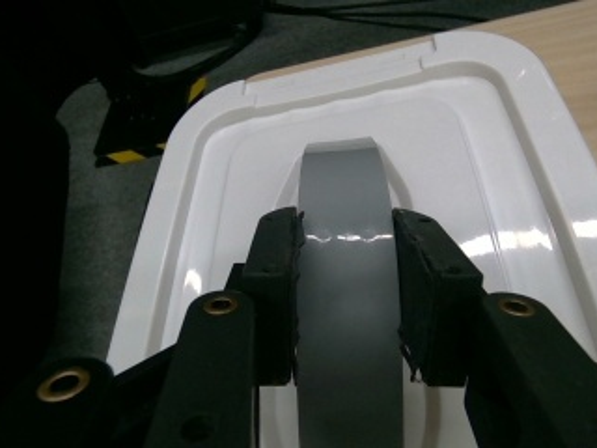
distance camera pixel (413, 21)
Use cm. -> 130.2 centimeters.
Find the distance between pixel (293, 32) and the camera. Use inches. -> 56.3 inches.
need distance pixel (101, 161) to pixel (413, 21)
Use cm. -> 110.4 centimeters.
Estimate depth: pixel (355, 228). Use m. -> 0.098 meters.
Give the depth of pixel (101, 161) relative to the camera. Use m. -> 1.312 meters.
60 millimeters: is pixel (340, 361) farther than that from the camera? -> Yes.
